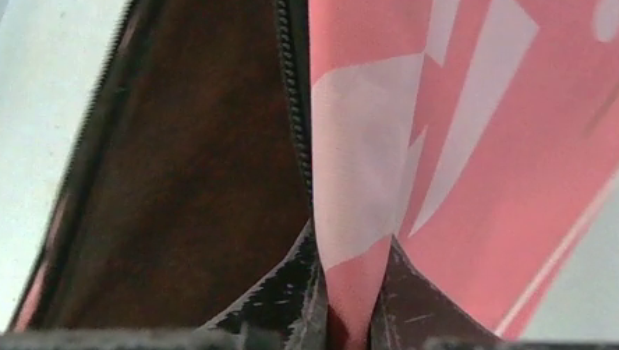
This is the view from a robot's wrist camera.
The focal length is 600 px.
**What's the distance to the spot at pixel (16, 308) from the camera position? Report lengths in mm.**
419mm

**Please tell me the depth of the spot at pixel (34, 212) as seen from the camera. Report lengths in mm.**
428mm

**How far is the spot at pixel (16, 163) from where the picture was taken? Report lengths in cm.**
43.8cm

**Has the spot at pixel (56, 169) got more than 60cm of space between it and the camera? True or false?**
false

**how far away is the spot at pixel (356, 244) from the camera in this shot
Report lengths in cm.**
9.9cm

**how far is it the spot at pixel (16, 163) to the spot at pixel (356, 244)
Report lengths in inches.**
15.8in

